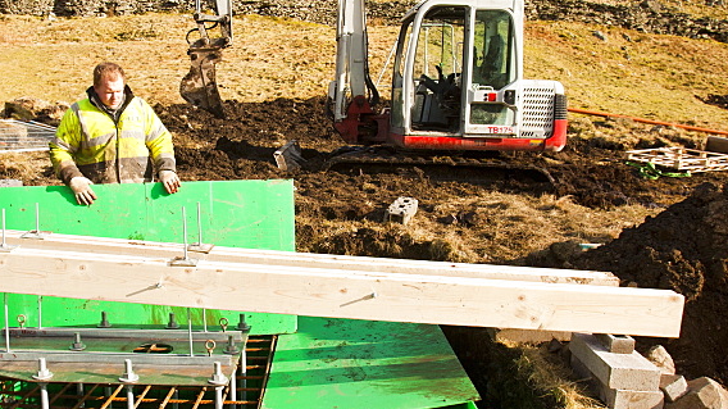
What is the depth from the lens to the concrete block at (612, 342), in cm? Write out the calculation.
Opposite edges: (594, 336), (634, 339)
True size parallel to the image plane ≈ 26.2 cm
Apparent size = √((634 − 594)² + (339 − 336)²) = 40 px
Focal length ≈ 620 px
Depth = focal length × true size / apparent size = 620 × 26.2 / 40 = 406.1 cm
